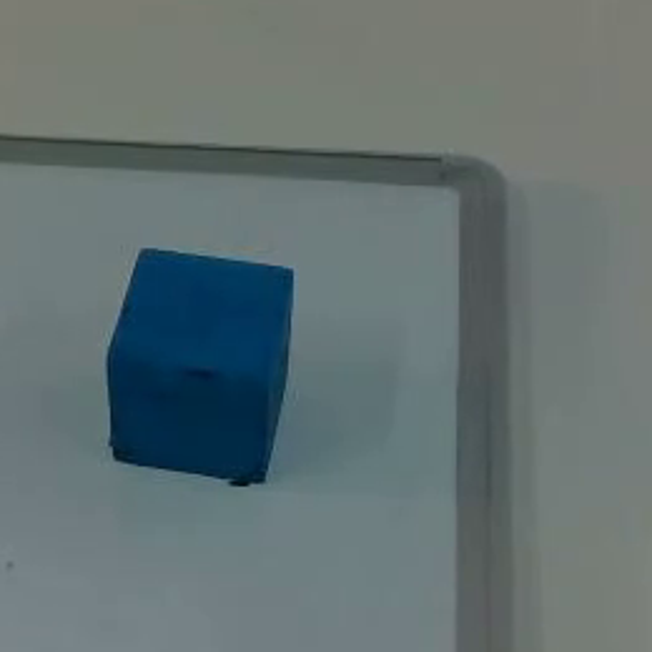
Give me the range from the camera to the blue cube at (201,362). Seen from the camera, the blue cube at (201,362) lies at a depth of 446 millimeters.
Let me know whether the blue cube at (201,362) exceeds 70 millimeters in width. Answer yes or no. no
